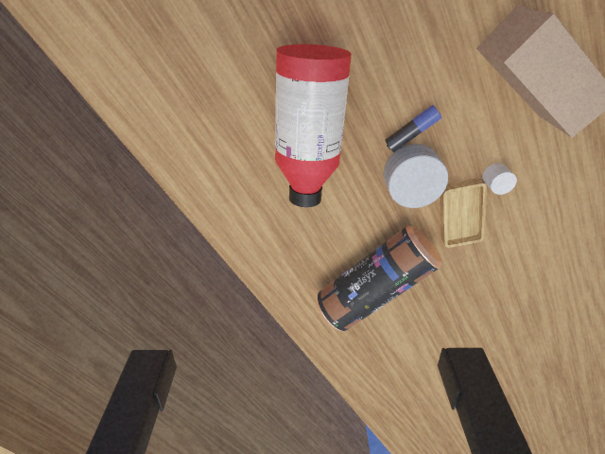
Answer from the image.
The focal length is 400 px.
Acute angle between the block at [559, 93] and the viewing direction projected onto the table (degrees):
49 deg
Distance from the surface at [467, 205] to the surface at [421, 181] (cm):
7.7 cm
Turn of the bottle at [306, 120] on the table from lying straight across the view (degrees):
87 deg
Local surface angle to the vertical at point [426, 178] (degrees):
90 deg
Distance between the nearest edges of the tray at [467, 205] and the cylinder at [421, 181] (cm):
1.1 cm
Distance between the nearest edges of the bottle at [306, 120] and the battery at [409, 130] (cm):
4.5 cm
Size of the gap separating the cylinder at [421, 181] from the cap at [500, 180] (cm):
4.4 cm
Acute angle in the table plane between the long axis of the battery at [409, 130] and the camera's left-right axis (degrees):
40 deg
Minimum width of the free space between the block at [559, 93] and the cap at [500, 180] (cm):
5.1 cm
